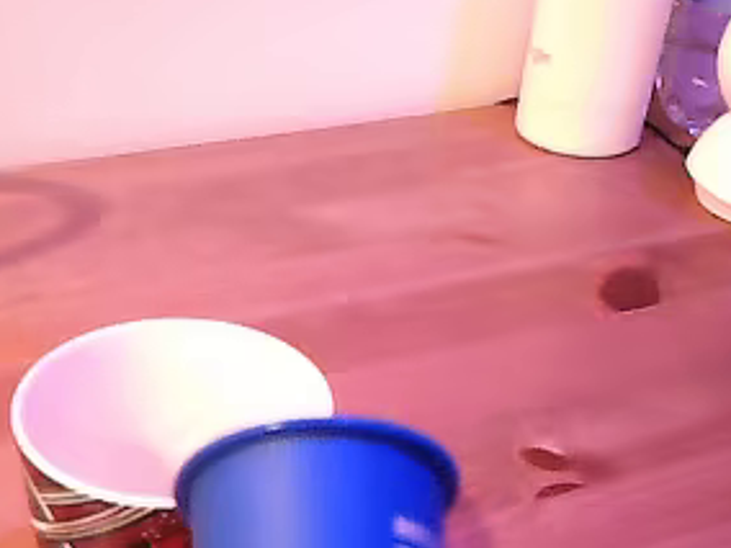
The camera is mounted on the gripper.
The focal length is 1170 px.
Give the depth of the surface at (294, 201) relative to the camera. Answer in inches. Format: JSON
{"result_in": 22.5}

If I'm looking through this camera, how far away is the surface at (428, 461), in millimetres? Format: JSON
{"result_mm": 123}

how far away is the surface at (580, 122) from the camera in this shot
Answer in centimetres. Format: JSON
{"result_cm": 62.8}

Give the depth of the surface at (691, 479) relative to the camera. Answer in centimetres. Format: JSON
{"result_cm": 41.0}

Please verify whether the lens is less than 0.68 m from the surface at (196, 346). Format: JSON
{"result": true}

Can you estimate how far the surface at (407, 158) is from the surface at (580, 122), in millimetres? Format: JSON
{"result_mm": 90}

